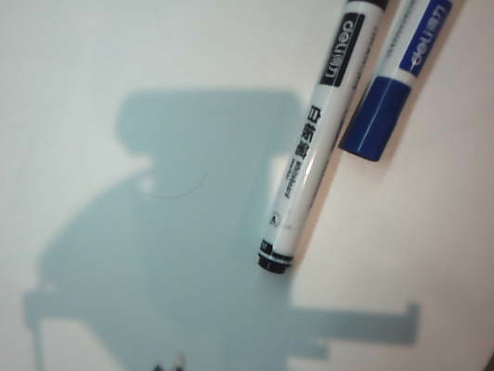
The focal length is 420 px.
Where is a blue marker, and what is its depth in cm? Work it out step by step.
Pixel: (427, 7)
Opposite edges: (379, 60), (417, 77)
Span in the image = sqrt((417 - 379)^2 + (77 - 60)^2) = 42 px
Real span: about 1.6 cm
Distance = focal length * real span / span in the image = 420 * 1.6 / 42 = 16.0 cm
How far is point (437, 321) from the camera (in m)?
0.186
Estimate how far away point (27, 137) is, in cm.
21.0
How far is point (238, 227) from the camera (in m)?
0.197
